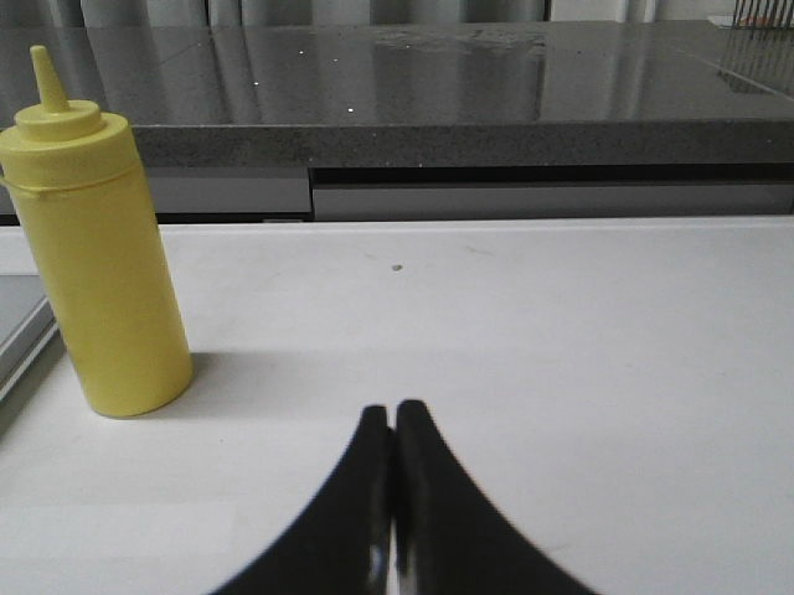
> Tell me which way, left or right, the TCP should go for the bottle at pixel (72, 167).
Left.
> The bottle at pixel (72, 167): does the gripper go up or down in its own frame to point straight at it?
Up.
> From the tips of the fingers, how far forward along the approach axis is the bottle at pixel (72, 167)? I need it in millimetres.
181 mm.
